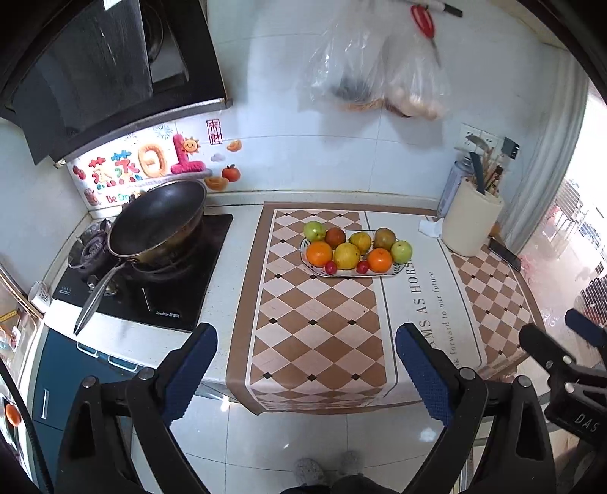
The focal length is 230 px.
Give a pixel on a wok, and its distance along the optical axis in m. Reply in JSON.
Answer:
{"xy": [159, 224], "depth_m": 0.600}

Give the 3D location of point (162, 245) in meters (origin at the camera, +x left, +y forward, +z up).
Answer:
(0.309, 0.435, 0.028)

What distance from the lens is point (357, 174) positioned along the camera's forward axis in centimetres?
68.7

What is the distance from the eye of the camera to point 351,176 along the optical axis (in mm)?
697

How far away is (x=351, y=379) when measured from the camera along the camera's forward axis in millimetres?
395

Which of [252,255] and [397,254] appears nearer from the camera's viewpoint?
[397,254]

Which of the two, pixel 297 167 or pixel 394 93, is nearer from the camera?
pixel 394 93

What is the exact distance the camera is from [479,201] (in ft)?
1.574

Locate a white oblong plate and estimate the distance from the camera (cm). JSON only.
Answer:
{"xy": [309, 266], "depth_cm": 54.5}

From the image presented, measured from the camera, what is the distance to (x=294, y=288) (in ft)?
1.769

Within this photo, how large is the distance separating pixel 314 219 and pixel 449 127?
0.530m

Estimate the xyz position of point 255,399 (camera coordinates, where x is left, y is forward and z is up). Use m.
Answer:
(0.114, 0.449, -0.321)

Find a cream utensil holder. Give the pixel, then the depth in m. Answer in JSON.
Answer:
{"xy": [472, 219], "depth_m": 0.520}

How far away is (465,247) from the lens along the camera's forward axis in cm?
58.0

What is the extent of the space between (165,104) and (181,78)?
0.085 metres

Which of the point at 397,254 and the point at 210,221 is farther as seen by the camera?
the point at 210,221

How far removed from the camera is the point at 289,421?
943mm

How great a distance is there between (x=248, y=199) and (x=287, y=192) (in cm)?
13.6

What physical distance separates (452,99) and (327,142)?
16.29 inches

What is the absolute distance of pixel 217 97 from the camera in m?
0.427
